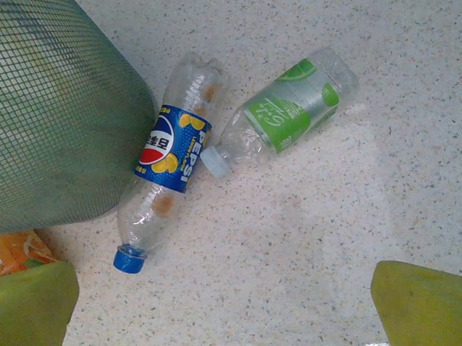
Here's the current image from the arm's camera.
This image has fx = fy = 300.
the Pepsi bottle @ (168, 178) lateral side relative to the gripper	Left
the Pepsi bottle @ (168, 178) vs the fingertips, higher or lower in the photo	Higher
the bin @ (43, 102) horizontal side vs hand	Left
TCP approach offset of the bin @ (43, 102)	10.5 centimeters
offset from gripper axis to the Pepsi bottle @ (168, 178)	Left 5.1 centimeters and down 6.6 centimeters
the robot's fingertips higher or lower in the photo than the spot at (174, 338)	Higher
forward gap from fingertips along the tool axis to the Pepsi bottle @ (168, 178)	18.5 centimeters
